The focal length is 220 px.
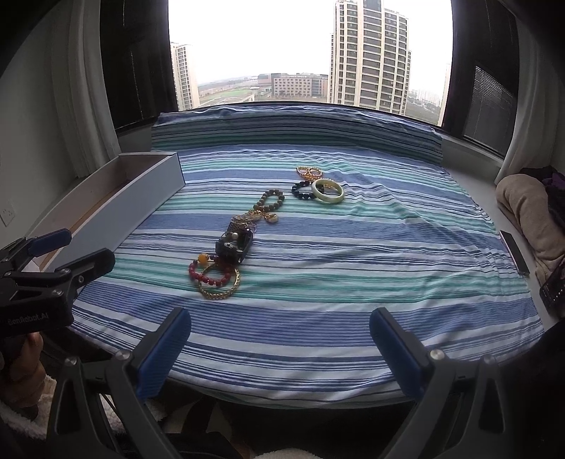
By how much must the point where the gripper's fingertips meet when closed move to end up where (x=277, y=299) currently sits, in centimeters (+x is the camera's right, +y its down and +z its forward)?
(-0.5, 4.3, 17.1)

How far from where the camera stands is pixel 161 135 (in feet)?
2.38

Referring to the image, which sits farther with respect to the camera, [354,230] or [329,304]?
[354,230]

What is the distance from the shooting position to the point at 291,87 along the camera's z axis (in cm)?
72.9

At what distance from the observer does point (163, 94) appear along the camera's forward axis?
71.7 centimetres

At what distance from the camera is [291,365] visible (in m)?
0.23

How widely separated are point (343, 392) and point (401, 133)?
816 mm

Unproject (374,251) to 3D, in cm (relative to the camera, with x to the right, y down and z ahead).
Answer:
(16.6, 1.5, 35.6)

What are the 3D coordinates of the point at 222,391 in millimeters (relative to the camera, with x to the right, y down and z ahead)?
(-69, 180, 212)

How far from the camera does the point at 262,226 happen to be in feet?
1.34

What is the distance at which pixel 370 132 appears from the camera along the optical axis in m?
0.66

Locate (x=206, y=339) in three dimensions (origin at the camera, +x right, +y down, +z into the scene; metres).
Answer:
(-0.098, 0.127, 0.255)

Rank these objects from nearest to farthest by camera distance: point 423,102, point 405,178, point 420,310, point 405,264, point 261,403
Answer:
point 261,403 < point 420,310 < point 405,264 < point 405,178 < point 423,102

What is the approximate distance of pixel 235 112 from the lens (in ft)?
2.25

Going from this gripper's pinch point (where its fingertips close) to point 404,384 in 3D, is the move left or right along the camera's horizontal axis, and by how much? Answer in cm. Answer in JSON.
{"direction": "right", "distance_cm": 5.3}

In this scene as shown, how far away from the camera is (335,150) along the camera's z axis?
667 millimetres

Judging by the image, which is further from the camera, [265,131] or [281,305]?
[265,131]

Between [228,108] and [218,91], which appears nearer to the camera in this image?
[228,108]

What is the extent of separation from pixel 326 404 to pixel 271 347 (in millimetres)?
100

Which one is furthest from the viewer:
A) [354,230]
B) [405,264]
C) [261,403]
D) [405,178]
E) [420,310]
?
[405,178]

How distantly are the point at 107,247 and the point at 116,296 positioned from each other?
12.7cm

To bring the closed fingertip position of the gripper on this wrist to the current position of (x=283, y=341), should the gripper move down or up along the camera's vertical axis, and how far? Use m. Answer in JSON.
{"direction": "down", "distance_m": 0.088}

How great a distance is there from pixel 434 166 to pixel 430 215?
389 millimetres

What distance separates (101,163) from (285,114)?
86.5 cm

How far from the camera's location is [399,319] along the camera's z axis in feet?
0.87

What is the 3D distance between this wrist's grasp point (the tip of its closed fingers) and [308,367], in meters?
0.15

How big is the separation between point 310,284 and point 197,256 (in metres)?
0.20
